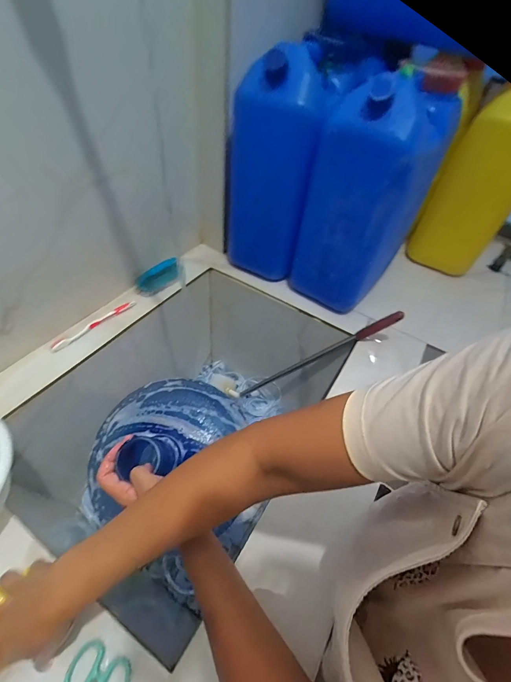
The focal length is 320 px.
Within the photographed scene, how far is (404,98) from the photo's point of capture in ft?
1.398

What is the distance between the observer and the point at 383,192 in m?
0.586

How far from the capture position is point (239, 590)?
1.033ft

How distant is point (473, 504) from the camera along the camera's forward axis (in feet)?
0.649

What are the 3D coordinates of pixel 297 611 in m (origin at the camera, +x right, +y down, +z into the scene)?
(0.051, 0.326, 0.380)

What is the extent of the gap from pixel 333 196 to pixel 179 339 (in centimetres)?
49.9

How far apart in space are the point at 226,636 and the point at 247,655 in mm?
22

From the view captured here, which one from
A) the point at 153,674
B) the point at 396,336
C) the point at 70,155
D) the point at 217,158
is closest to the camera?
the point at 153,674

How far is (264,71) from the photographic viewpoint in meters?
0.526

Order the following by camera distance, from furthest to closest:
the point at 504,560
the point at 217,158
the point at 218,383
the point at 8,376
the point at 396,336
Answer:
the point at 218,383, the point at 396,336, the point at 217,158, the point at 8,376, the point at 504,560

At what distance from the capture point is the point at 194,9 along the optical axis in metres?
0.508

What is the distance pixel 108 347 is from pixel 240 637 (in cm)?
51.5

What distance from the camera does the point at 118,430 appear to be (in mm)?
465

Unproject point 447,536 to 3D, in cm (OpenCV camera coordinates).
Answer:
(12.6, 12.8, 20.6)

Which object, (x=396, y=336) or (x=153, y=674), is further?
(x=396, y=336)

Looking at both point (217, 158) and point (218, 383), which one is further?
point (218, 383)

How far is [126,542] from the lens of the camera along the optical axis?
0.270 meters

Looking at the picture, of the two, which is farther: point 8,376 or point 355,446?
point 8,376

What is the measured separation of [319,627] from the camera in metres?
0.372

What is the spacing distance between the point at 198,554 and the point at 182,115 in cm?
69.9

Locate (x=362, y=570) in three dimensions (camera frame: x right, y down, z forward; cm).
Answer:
(8.8, 19.0, 26.0)

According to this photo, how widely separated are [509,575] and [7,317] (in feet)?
2.136

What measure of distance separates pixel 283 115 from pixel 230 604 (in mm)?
702
